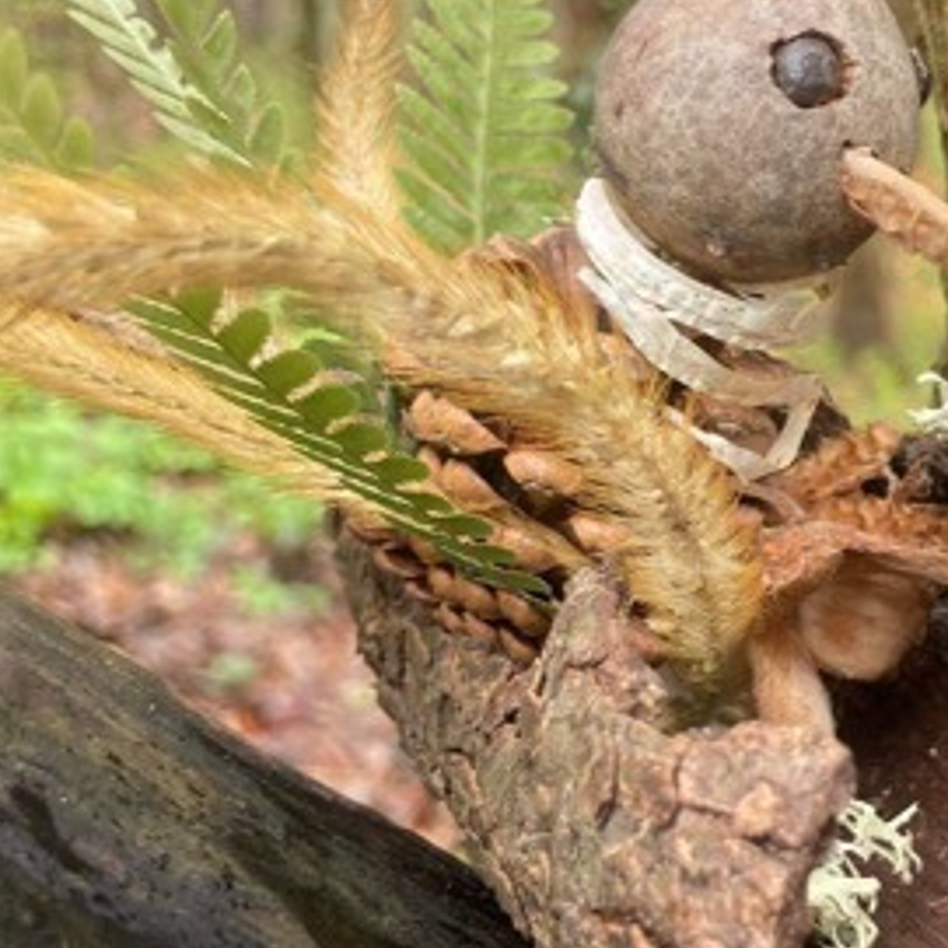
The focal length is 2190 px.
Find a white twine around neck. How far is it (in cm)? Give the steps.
Pixel: (711, 316)
Edges: (575, 215), (806, 425)
Span in pixels = √((806 − 575)² + (425 − 215)²) = 312 px
Physical span ≈ 3.9 cm
Distance from the camera = focal length × physical span ÷ span in pixels = 2190 × 3.9 ÷ 312 = 27.4 cm
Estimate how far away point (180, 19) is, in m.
0.296
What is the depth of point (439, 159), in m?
0.336
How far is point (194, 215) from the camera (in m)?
0.211
